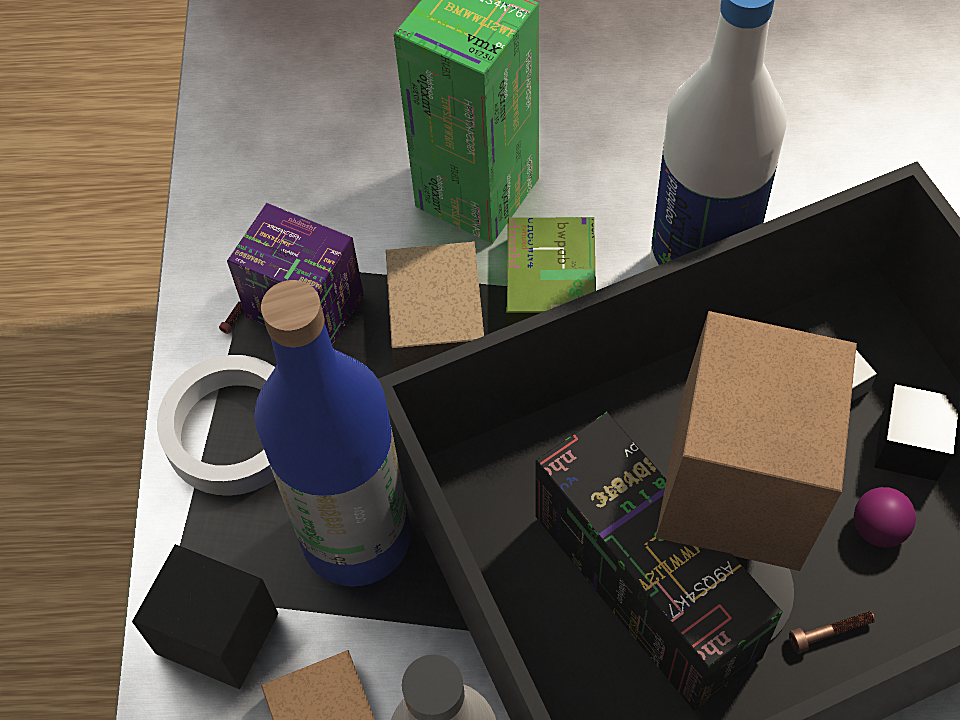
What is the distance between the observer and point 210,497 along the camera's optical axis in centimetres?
101.1

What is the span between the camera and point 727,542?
863mm

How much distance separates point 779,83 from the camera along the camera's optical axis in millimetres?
1175

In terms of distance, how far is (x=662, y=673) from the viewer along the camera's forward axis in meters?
0.94

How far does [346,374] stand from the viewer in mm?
794

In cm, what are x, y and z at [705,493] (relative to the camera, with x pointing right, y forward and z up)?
(12.9, 82.4, -7.6)

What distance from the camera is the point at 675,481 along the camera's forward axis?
32.33 inches

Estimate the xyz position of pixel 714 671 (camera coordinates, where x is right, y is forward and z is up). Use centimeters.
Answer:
(14.0, 85.9, -18.5)

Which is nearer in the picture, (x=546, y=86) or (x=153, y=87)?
(x=546, y=86)

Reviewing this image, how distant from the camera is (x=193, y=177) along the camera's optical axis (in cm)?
114.9

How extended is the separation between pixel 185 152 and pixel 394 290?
0.24 metres

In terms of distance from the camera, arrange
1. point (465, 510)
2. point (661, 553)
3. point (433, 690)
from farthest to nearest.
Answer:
point (465, 510)
point (661, 553)
point (433, 690)

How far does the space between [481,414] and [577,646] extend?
0.561 ft

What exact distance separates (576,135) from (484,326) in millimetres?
191

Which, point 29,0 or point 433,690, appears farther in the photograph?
point 29,0

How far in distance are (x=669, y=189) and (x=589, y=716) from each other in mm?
349

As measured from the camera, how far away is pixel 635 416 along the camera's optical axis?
1027 mm
